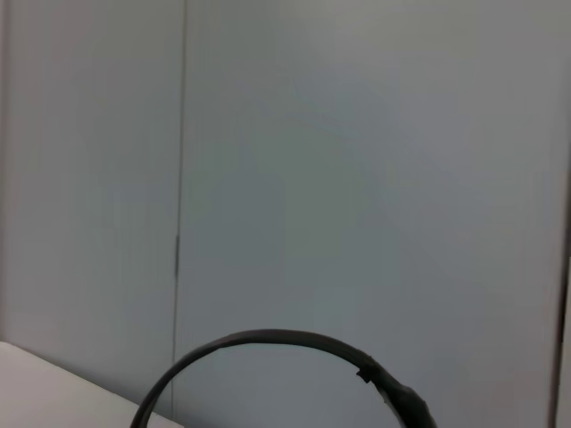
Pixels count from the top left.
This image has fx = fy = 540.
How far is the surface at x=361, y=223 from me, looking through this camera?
about 444 millimeters

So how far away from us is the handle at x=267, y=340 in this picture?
about 514 millimeters

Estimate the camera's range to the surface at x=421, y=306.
about 415 millimeters

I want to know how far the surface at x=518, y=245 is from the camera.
about 368 millimeters

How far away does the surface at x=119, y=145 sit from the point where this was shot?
about 637 millimeters

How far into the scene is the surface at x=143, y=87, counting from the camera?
about 609 millimeters

